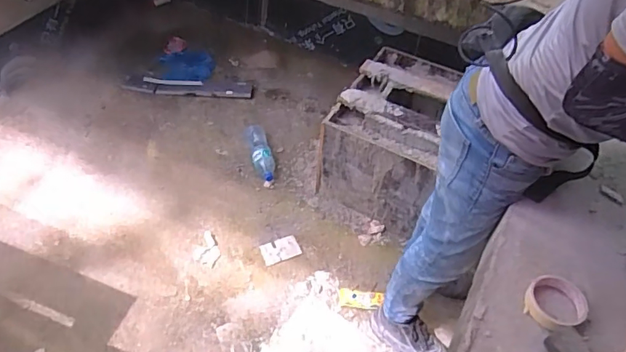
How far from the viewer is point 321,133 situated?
1620mm

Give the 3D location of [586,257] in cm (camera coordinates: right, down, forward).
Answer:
(47.2, 13.9, 88.1)

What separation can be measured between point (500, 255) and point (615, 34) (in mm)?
408

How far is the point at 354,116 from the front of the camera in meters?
1.645

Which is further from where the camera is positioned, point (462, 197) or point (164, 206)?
point (164, 206)

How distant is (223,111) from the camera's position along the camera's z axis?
210.4 centimetres

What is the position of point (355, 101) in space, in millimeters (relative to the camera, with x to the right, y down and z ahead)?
(138, -247, 1611)

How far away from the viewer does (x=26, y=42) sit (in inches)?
83.87

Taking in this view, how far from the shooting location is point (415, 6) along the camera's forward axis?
1561 mm

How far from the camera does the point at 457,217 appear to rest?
1.009m

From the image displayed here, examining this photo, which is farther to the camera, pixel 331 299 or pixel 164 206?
pixel 164 206

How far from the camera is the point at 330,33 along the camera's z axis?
2.307 m

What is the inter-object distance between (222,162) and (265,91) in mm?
445

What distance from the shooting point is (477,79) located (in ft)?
2.996

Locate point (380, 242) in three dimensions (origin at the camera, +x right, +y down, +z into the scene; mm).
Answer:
(229, 225, 1721)

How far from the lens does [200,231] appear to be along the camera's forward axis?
171.1 centimetres

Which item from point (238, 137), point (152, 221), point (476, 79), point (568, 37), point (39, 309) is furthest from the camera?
point (238, 137)

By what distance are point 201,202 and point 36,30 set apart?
1144 millimetres

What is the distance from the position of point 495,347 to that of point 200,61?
1.917m

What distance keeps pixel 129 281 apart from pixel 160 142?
2.029 feet

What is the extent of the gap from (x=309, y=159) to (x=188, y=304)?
72.9 cm

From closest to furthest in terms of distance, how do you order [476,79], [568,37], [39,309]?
[568,37] < [476,79] < [39,309]

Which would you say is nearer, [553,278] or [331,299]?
[553,278]
